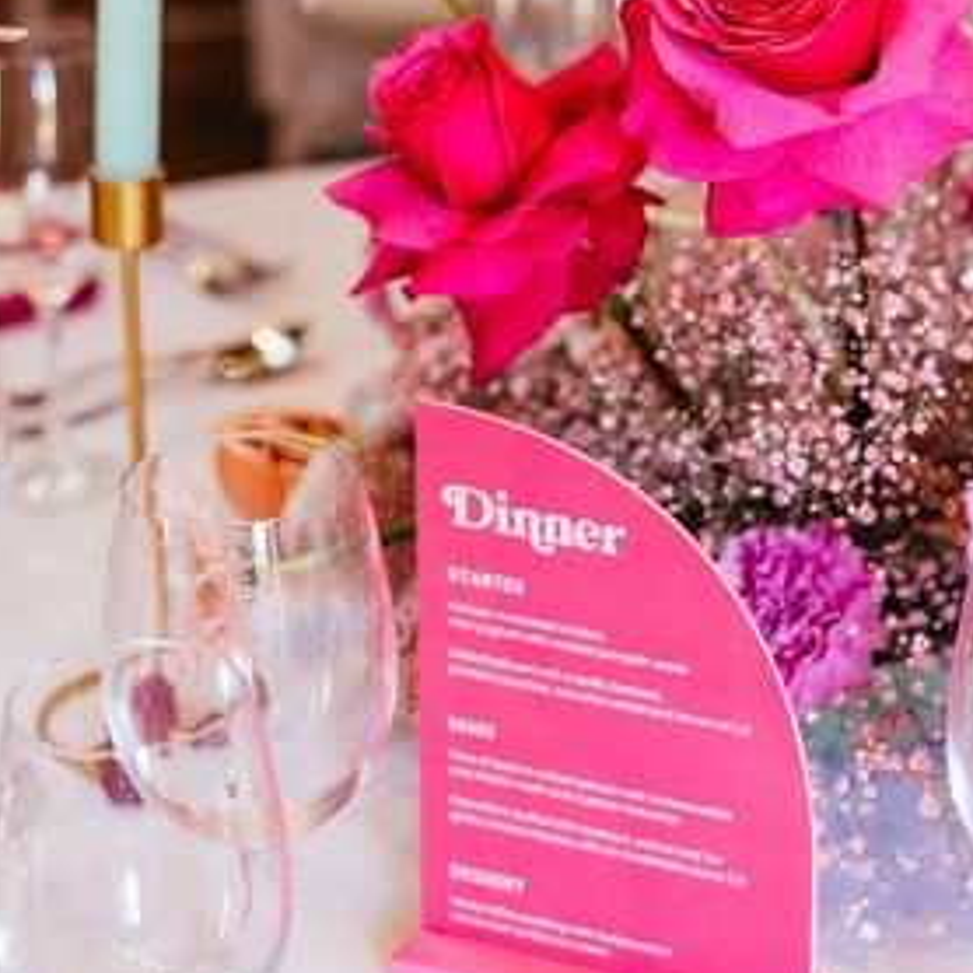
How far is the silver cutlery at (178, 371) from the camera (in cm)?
164.8
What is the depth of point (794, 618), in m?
1.054
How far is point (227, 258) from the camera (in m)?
1.817
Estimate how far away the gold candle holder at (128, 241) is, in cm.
115.8
